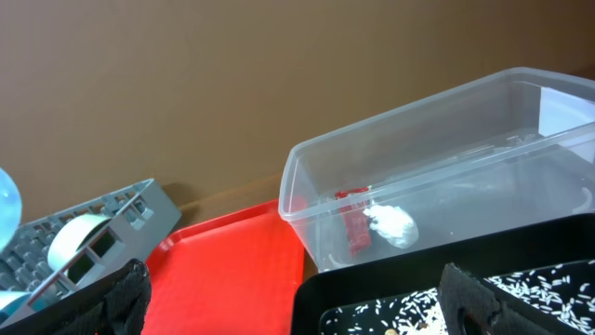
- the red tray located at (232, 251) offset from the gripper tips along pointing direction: 0.29 m
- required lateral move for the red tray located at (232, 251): left
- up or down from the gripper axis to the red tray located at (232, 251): down
